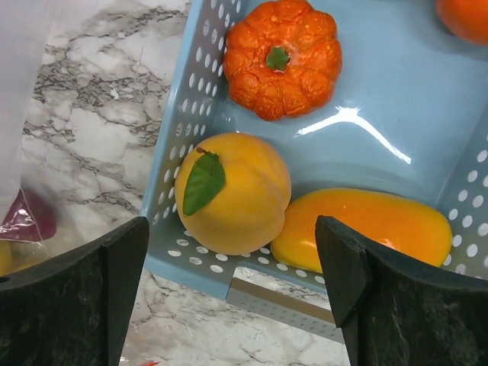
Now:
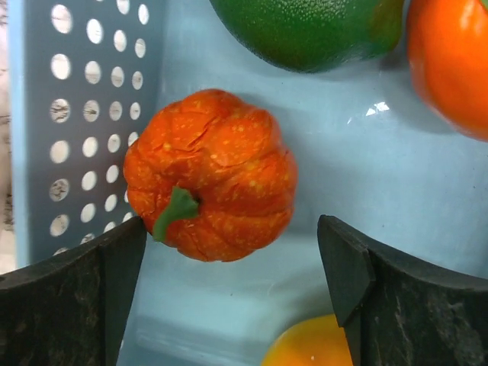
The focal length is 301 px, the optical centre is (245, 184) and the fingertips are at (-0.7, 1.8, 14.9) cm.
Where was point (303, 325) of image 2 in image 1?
[336, 189]
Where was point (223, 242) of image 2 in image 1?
[298, 89]
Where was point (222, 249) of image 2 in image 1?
[296, 95]
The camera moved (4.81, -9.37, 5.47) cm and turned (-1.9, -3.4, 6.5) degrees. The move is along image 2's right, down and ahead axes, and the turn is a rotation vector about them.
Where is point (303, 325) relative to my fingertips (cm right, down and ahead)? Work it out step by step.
Match in image 1: (336, 189)
Lens distortion: small
With the camera's turn undone = (336, 189) rotated by (1.9, 3.4, -6.5) degrees = (355, 167)
Parallax in y = 167 - 325 = -158 px
Pixels from centre = 167 - 184 = -17 px
Depth = (focal length × move down - pixels from centre × move ahead) / parallax = (301 × (-9.37) - (-17) × 5.47) / (-158) = (-2820.37 - (-92.99)) / (-158) = -2727.38 / (-158) = 17.3 cm
Right of the camera = (x - centre x) × depth / focal length = (303 - 245) × 17.3 / 301 = 3.3 cm
Down from the camera = (y - centre y) × depth / focal length = (325 - 184) × 17.3 / 301 = 8.1 cm
Offset = (right, down, depth) - fingertips = (3.3, 8.1, 17.3) - (-0.7, 1.8, 14.9) = (4.0, 6.3, 2.4) cm
Between the fingers? no
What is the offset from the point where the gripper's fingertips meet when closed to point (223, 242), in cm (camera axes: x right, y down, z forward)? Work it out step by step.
Match in image 1: (298, 89)
Lens distortion: small
With the camera's turn undone = (298, 89) rotated by (1.9, 3.4, -6.5) degrees = (305, 70)
Parallax in y = 70 - 242 = -172 px
Pixels from centre = 70 - 184 = -114 px
Depth = (focal length × move down - pixels from centre × move ahead) / parallax = (301 × (-9.37) - (-114) × 5.47) / (-172) = (-2820.37 - (-623.58)) / (-172) = -2196.79 / (-172) = 12.8 cm
Right of the camera = (x - centre x) × depth / focal length = (223 - 245) × 12.8 / 301 = -0.9 cm
Down from the camera = (y - centre y) × depth / focal length = (242 - 184) × 12.8 / 301 = 2.5 cm
Offset = (right, down, depth) - fingertips = (-0.9, 2.5, 12.8) - (-0.7, 1.8, 14.9) = (-0.2, 0.7, -2.1) cm
Between the fingers? maybe
